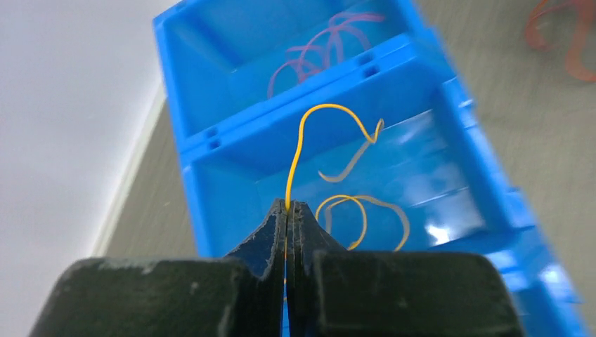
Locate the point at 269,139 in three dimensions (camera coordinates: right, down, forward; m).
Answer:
(-0.024, -0.026, 0.261)

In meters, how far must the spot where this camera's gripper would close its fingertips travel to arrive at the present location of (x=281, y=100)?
0.11

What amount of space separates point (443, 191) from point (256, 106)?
0.19 m

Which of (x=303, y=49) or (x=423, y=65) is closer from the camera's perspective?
(x=423, y=65)

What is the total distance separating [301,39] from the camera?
1.196 feet

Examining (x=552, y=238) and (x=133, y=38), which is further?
(x=133, y=38)

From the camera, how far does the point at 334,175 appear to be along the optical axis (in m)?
0.32

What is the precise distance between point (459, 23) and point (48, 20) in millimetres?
427

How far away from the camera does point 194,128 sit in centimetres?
27.7

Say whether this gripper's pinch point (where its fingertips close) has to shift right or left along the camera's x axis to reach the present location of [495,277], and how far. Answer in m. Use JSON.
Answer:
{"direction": "right", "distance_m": 0.025}

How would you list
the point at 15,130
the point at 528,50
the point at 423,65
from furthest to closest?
the point at 15,130, the point at 528,50, the point at 423,65

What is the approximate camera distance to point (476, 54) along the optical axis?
0.30 meters

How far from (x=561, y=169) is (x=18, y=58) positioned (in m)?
0.52

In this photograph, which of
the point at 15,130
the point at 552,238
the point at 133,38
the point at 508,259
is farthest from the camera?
the point at 133,38

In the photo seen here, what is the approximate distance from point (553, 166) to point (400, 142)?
5.07 inches

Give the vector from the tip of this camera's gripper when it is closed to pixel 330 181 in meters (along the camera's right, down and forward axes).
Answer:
(0.038, -0.005, 0.174)

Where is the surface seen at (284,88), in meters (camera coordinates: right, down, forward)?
(-0.016, -0.097, 0.363)

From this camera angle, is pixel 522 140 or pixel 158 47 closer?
pixel 522 140

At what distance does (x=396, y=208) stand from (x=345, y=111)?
11.2 cm

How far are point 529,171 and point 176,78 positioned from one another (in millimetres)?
332

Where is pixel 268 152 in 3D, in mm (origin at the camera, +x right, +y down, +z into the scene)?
(-27, -16, 286)

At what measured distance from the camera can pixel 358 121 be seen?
27.5 centimetres

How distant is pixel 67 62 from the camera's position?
339 millimetres

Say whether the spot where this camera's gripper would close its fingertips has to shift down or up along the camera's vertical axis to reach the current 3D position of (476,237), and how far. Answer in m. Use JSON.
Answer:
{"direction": "down", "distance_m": 0.040}

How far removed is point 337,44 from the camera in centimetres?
34.6

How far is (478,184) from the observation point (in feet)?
0.83

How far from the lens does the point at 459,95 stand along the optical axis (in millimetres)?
245
